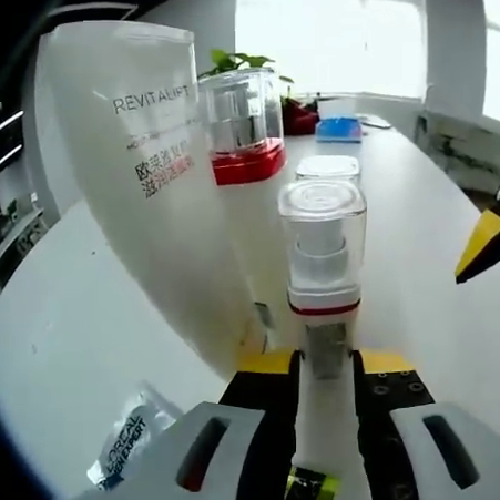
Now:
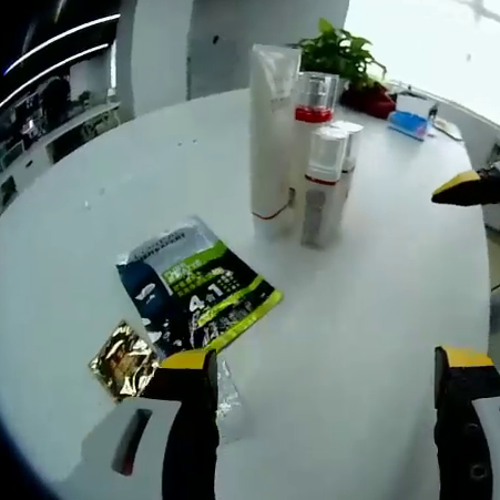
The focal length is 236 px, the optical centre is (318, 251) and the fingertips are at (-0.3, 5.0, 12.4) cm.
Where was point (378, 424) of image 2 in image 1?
out of view
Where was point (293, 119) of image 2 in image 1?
[214, 186]
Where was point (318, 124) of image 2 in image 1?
[272, 182]
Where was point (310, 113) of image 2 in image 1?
[245, 163]
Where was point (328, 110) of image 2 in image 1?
[276, 144]
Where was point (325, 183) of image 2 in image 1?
[340, 311]
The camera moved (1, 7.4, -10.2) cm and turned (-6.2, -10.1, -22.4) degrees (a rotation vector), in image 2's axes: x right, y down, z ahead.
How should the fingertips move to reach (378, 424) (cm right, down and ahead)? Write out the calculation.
Same point in image 1: out of view, so can't triangulate
Estimated depth ≈ 13.5 cm
Right of the camera ≈ 4.4 cm
Down from the camera ≈ 12.8 cm
From the fingertips = (right, down, depth) − fingertips = (4.4, 12.8, 13.5) − (-0.3, 5.0, 12.4) = (4.7, 7.8, 1.1) cm
Is that point where the fingertips would close? no
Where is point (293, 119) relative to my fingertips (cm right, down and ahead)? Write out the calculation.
Same point in image 1: (214, 186)
Lens distortion: too large to triangulate
Estimated depth ≈ 18.0 cm
Right of the camera ≈ -2.2 cm
Down from the camera ≈ -11.4 cm
From the fingertips = (right, down, depth) − fingertips = (-2.2, -11.4, 18.0) − (-0.3, 5.0, 12.4) = (-1.9, -16.4, 5.6) cm
Is that point where the fingertips would close? no
